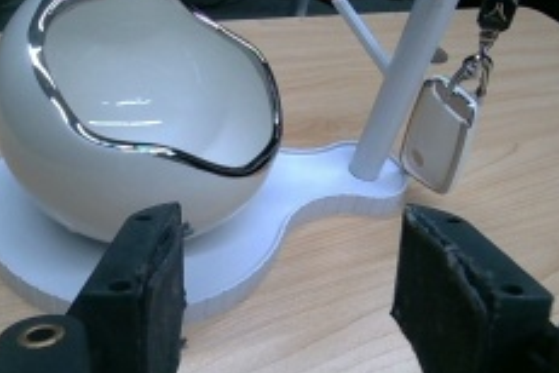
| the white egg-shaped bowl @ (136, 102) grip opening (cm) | 12 |
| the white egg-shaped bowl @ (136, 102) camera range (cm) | 29 |
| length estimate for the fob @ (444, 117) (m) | 0.06 |
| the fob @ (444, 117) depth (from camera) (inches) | 11 |
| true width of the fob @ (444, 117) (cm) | 4 |
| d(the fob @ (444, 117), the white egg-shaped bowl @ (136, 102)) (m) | 0.17 |
